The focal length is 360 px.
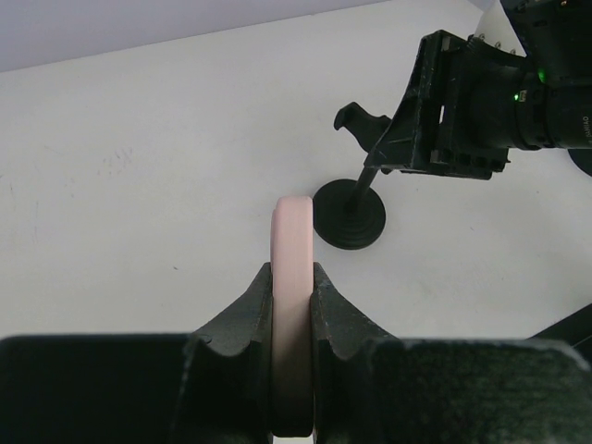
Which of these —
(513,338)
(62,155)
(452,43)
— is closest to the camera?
(452,43)

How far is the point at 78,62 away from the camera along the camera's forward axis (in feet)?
1.969

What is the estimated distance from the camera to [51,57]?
22.85 inches

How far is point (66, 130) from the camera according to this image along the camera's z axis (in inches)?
21.40

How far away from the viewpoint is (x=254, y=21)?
2.241 ft

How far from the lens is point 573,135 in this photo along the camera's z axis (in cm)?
20.9

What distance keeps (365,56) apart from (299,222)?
0.665 m

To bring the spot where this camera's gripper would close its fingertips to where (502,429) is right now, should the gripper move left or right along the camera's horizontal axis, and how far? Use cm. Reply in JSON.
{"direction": "right", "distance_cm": 1.8}

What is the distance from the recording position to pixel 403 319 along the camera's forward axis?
1.579ft

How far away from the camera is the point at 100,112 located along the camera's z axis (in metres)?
0.564

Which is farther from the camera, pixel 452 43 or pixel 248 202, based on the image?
pixel 248 202

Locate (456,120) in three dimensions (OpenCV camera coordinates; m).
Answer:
(0.113, -0.077, 0.258)

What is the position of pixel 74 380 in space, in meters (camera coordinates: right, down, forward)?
(-0.020, 0.014, 0.032)

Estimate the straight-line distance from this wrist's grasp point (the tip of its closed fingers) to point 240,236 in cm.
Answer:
36.4

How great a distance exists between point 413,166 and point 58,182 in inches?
19.01

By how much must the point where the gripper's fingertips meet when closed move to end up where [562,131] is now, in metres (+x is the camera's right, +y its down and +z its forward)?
(0.158, -0.074, 0.062)

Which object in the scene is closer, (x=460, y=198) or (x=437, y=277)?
(x=437, y=277)

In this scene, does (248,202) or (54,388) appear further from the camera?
(248,202)

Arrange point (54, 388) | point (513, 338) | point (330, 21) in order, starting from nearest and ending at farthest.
1. point (54, 388)
2. point (513, 338)
3. point (330, 21)

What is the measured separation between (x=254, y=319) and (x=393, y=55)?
2.404 feet

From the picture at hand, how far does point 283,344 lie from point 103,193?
491 millimetres

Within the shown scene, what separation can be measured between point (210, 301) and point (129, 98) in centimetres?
36.3

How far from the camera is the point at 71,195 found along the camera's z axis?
1.643 ft

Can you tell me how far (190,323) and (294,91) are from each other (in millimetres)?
419

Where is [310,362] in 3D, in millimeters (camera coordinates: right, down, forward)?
(4, 39, 104)

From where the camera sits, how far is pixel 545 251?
551mm

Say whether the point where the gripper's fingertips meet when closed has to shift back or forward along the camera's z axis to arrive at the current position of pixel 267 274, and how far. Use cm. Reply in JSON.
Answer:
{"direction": "back", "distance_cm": 2.3}
